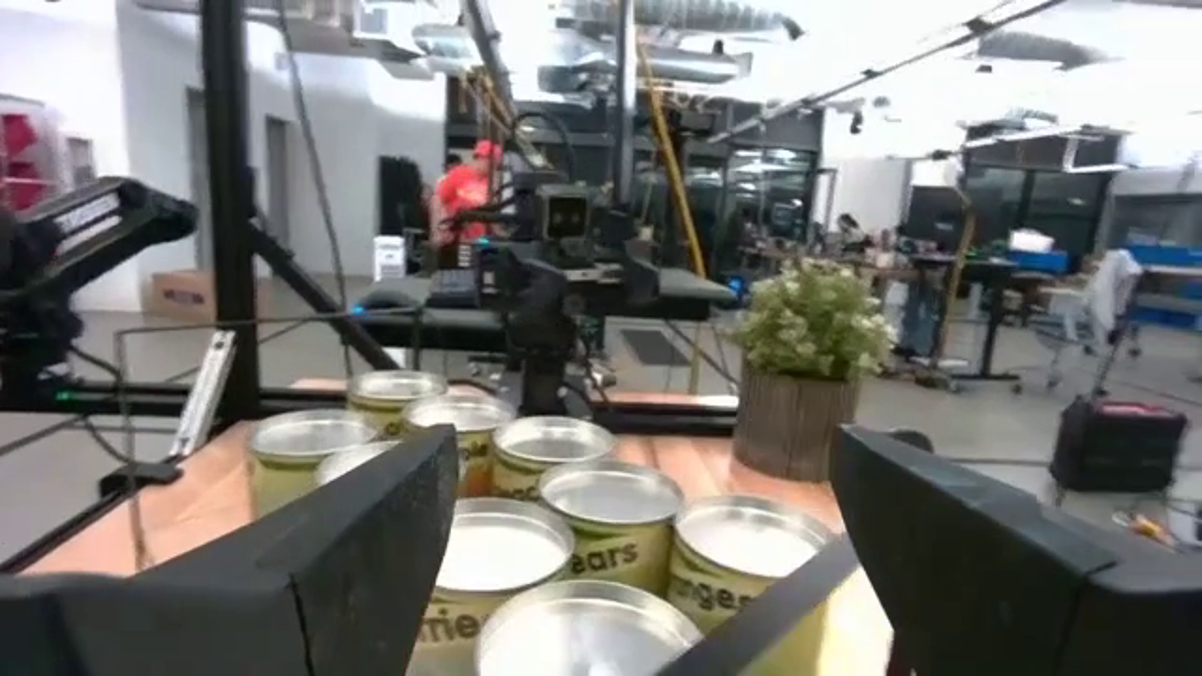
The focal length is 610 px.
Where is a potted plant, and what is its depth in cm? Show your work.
Pixel: (812, 335)
Edges: (757, 470), (843, 266)
Size in the image = sqrt((843 - 757)^2 + (470 - 266)^2) = 221 px
Real size: about 24.1 cm
Distance = focal length * real size / size in the image = 610 * 24.1 / 221 = 66.5 cm
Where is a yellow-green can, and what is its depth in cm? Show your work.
Pixel: (539, 442)
Edges: (494, 459), (596, 459)
Size in the image = 596 - 494 = 102 px
Real size: about 5.3 cm
Distance = focal length * real size / size in the image = 610 * 5.3 / 102 = 31.7 cm
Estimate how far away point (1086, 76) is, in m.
4.549
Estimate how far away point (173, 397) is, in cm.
73.6
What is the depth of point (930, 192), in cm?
423.0
